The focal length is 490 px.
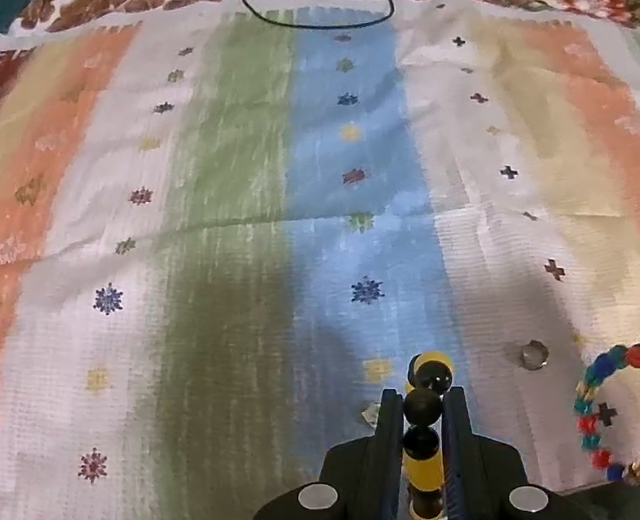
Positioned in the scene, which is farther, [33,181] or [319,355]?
[33,181]

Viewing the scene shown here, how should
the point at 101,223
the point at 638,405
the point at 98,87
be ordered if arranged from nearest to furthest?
the point at 638,405, the point at 101,223, the point at 98,87

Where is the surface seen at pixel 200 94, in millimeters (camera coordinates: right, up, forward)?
(-129, 171, 481)

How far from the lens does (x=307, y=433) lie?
0.275m

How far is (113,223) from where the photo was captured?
38.2cm

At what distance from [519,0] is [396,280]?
565mm

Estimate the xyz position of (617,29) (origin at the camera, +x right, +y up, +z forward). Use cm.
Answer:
(44.2, 37.6, 60.0)

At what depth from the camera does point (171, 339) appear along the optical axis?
0.315m

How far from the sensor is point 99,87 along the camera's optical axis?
50.5 cm

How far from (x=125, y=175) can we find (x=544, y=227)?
36.4cm

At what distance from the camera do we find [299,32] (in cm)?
55.6

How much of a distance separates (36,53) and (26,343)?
0.495m

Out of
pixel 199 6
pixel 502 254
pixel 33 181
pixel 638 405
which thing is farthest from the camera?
pixel 199 6

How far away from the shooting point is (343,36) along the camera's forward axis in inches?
21.61

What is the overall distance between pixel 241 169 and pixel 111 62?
0.289 meters

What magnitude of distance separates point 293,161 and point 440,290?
173 millimetres

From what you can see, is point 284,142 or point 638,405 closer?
point 638,405

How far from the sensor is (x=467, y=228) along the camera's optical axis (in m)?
0.361

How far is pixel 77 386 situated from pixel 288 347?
0.490 feet

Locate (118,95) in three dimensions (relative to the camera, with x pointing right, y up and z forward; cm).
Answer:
(-23.0, 18.1, 49.1)

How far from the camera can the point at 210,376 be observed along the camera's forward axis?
0.979 ft

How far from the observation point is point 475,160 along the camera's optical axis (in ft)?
1.344

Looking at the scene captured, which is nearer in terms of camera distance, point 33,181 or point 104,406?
point 104,406
